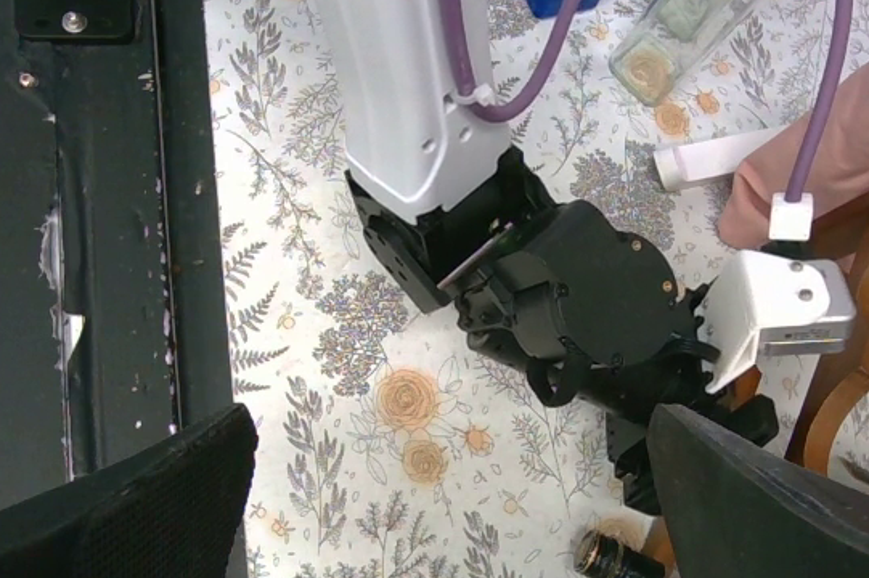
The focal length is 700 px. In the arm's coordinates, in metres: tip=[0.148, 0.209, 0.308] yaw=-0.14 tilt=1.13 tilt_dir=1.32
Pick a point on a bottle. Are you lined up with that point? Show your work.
Bottle: pixel (619, 567)
Going straight down, the gripper lands at: (356, 475)
Offset right in the image: about 0.157 m
Offset up in the image: about -0.057 m
Image right, in the arm's axes = (cos(yaw), sin(yaw)) = (cos(-0.14), sin(-0.14)) = (0.990, -0.140)
Image up, in the arm's axes = (-sin(yaw), cos(yaw)) = (0.140, 0.990)
Move = offset right * image right + offset up * image up = 0.157 * (0.990, -0.140) + (-0.057) * (0.140, 0.990) = (0.147, -0.078) m
Target = tip + move = (0.148, 0.209) + (0.147, -0.078) = (0.295, 0.131) m
Distance to move = sqrt(0.147^2 + (-0.078)^2) = 0.166 m
Lined up (within 0.02 m)? 0.166 >= 0.02, so no
